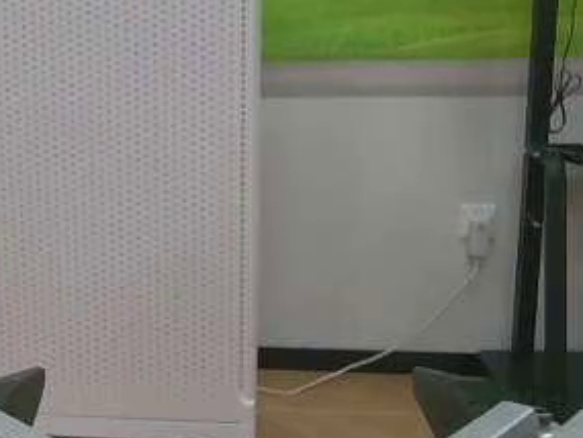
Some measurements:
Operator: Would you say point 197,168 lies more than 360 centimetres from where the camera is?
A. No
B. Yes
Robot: A.
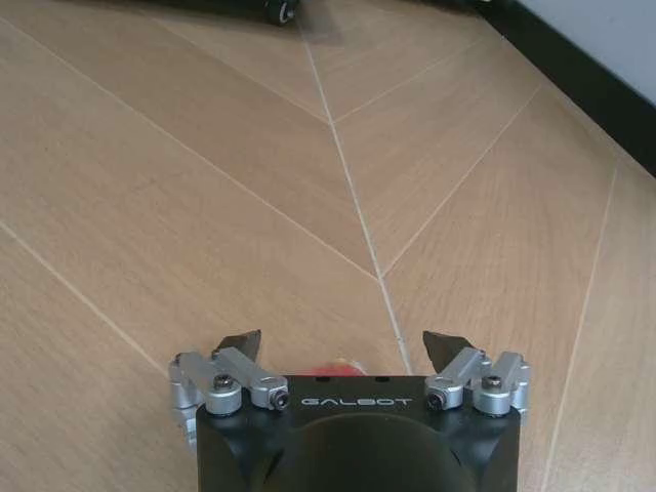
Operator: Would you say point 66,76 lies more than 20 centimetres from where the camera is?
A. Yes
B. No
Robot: A.
